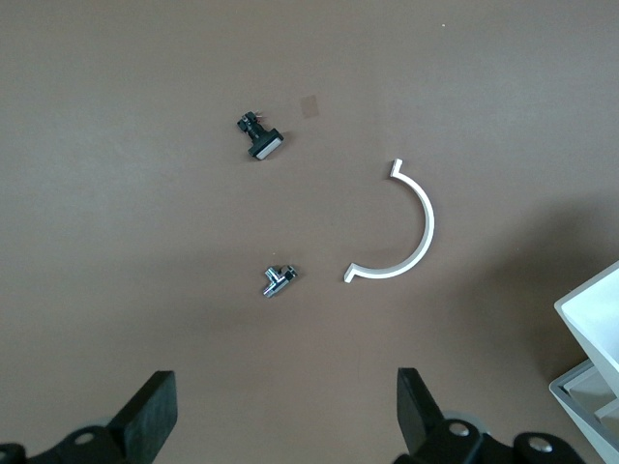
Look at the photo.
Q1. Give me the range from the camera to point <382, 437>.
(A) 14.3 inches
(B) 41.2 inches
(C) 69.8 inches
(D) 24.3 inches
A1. D

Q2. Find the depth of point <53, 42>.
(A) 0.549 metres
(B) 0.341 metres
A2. A

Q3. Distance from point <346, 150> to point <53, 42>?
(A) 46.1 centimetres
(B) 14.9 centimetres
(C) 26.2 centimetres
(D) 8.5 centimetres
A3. A

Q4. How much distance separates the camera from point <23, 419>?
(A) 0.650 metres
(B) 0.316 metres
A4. A

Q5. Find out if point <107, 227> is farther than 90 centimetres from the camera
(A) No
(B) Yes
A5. A

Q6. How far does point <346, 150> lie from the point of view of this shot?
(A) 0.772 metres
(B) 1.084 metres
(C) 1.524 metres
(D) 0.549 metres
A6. D

